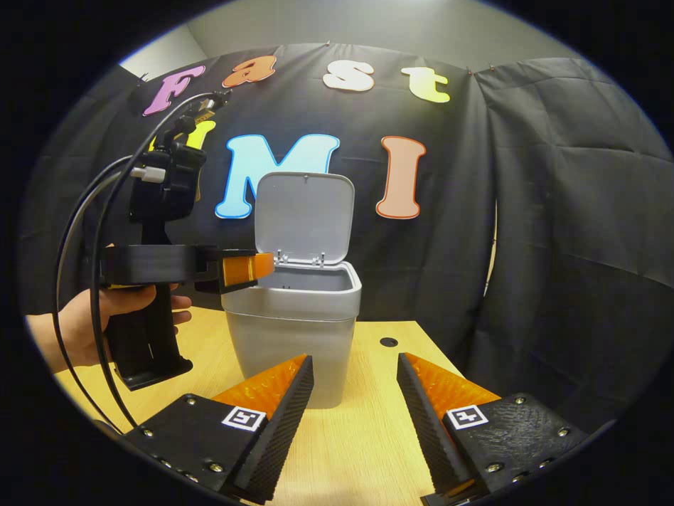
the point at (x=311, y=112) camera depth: 58 cm
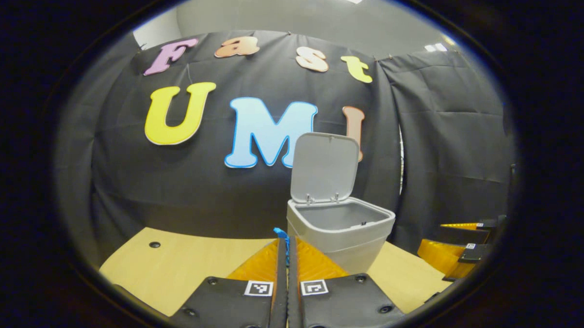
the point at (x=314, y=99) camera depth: 72 cm
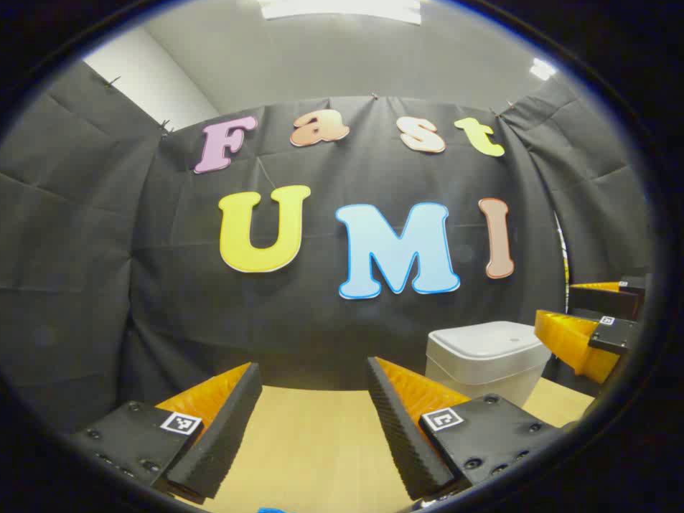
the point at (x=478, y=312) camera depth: 64 cm
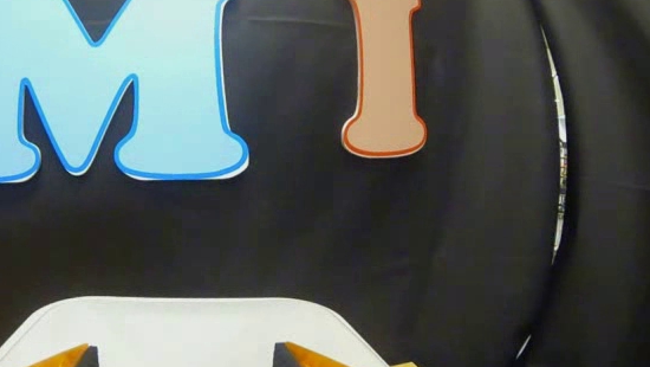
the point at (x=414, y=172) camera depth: 55 cm
